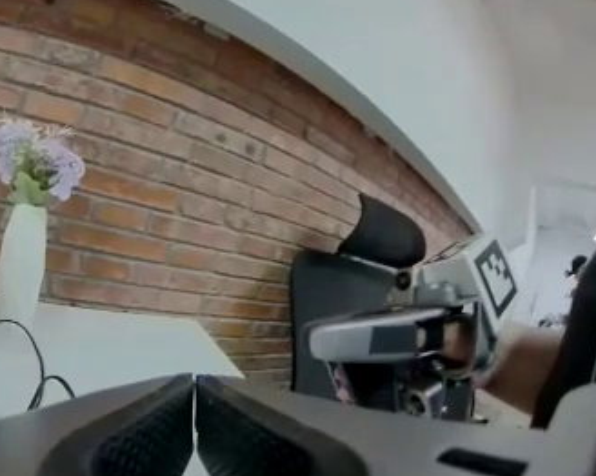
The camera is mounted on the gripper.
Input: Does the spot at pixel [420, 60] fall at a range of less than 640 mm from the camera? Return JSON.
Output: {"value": false}
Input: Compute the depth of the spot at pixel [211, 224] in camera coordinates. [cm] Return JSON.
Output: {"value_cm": 62.8}
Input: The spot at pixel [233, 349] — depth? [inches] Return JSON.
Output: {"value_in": 29.7}
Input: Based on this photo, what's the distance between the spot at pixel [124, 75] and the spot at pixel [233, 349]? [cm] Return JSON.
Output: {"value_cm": 75.9}
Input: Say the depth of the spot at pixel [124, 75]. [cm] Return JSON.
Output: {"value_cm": 42.8}
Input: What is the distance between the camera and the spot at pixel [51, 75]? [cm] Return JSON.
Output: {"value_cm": 32.8}
